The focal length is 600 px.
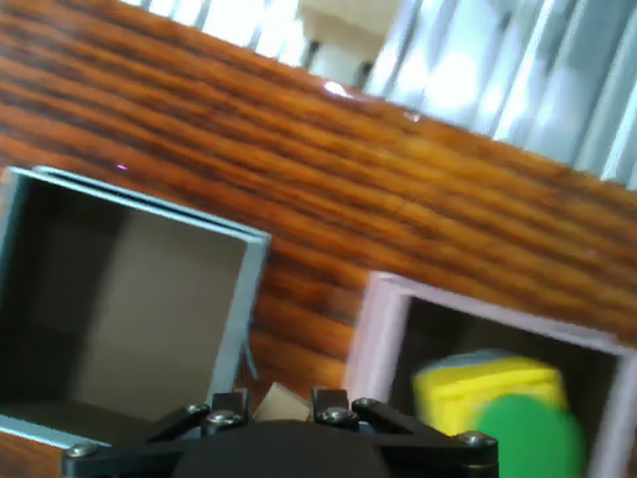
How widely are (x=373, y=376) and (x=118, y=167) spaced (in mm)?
221

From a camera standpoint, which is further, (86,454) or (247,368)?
(247,368)

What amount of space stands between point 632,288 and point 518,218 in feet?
0.300

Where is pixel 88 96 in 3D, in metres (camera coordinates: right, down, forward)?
(-0.159, -0.099, 0.409)

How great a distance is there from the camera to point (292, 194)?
0.416 metres

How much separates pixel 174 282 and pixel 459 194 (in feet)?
0.675

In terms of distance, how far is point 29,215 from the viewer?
38.7 centimetres

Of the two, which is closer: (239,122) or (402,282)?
(402,282)

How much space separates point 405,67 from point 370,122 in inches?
1.81

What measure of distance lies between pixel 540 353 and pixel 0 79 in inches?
16.31

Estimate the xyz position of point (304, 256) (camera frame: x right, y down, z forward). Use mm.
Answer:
(-10, 12, 416)

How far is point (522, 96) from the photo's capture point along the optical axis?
1.395 ft

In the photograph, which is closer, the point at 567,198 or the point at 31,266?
the point at 31,266

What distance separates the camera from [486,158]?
42.2 cm

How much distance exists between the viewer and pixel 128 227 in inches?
15.79

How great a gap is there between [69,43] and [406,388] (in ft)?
1.087

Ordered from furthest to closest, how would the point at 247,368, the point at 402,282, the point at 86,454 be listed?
the point at 247,368 > the point at 402,282 > the point at 86,454

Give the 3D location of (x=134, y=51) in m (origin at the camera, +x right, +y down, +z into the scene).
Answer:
(-0.127, -0.130, 0.410)

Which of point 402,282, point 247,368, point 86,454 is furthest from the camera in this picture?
point 247,368

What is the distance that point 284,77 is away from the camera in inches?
16.35

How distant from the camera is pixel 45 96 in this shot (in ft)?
1.336

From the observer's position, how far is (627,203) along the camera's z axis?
42.6 cm

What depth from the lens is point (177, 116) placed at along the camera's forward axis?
0.412m
